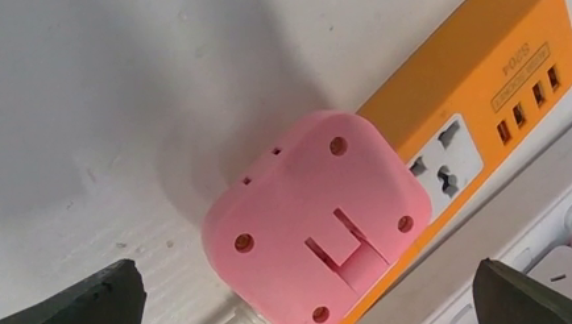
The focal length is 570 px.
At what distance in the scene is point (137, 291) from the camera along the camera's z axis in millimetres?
143

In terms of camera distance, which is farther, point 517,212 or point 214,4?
point 517,212

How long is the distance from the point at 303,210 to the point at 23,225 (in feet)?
0.27

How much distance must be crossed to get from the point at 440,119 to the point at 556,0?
0.07 m

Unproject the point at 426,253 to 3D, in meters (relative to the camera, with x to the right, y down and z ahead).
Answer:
(0.070, 0.046, 0.278)

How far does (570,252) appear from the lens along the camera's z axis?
0.27 m

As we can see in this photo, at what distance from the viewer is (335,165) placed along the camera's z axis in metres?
0.17

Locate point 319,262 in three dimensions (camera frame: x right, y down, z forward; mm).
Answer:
(10, 31, 174)

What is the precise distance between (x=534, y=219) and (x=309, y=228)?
0.15m

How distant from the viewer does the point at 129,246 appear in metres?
0.19

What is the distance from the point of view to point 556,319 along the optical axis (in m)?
0.10

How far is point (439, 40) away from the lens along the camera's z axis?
0.722 ft

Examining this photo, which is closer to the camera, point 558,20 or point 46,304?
point 46,304

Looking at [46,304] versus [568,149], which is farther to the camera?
[568,149]

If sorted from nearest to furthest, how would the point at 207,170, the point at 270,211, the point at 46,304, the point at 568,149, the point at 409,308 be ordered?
the point at 46,304, the point at 270,211, the point at 207,170, the point at 409,308, the point at 568,149

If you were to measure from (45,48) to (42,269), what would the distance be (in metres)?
0.07

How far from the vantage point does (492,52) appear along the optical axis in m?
0.20

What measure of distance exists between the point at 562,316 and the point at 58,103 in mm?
136

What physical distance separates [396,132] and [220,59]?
0.07 metres

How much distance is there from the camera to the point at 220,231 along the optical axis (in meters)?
0.16

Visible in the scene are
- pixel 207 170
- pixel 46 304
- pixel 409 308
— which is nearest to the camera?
pixel 46 304

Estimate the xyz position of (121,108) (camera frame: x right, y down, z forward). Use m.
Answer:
(-0.048, -0.015, 0.171)

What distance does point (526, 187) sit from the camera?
28.3 cm
